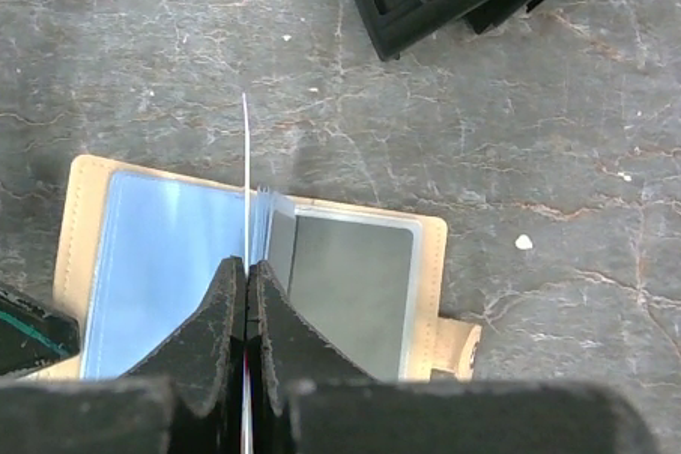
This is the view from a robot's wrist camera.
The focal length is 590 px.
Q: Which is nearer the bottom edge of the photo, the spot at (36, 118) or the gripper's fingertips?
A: the gripper's fingertips
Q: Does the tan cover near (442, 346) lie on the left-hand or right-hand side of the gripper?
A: right
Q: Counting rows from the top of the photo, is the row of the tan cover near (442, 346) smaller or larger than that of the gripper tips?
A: larger
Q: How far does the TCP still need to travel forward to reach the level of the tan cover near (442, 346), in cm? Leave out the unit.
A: 3.0
